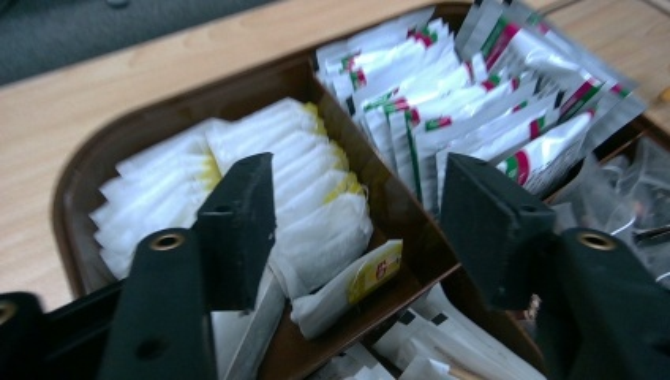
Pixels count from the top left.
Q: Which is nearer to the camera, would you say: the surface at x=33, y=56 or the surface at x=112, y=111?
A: surface at x=112, y=111
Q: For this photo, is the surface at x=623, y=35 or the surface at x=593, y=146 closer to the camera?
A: surface at x=593, y=146
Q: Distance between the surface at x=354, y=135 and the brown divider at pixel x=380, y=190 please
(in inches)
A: 1.2
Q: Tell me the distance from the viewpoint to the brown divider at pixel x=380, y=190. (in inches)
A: 6.9
